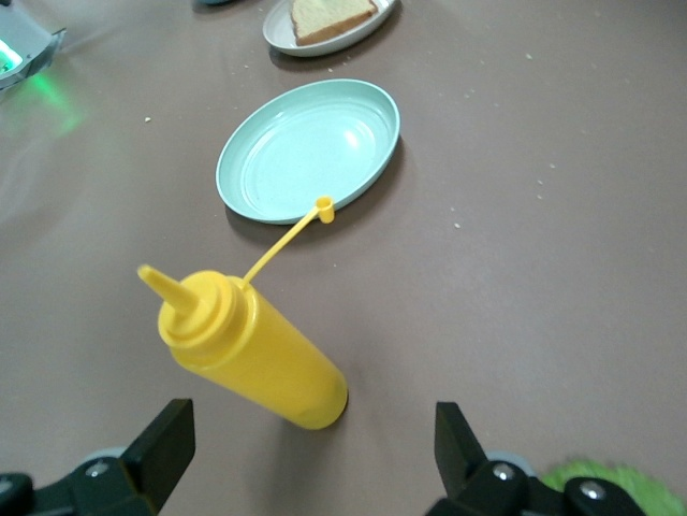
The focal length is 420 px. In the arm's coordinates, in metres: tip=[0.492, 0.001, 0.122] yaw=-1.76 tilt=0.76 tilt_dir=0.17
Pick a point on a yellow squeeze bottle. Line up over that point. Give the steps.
Yellow squeeze bottle: at (222, 332)
Going straight down, the gripper lands at: (390, 454)
Error right in the image ≈ -0.035 m
Error up in the image ≈ 0.030 m
Image right, in the arm's axes = (cos(yaw), sin(yaw)) = (cos(-1.76), sin(-1.76)) = (-0.188, -0.982)
Image up, in the arm's axes = (-sin(yaw), cos(yaw)) = (0.982, -0.188)
Move = error right × image right + error up × image up = -0.035 × (-0.188, -0.982) + 0.030 × (0.982, -0.188) = (0.036, 0.029) m
Target = tip + move = (0.492, 0.001) + (0.036, 0.029) = (0.528, 0.030) m
Distance to move = √(0.036² + 0.029²) = 0.046 m
Lined up already (within 0.02 m)? 0.046 ≥ 0.02, so no
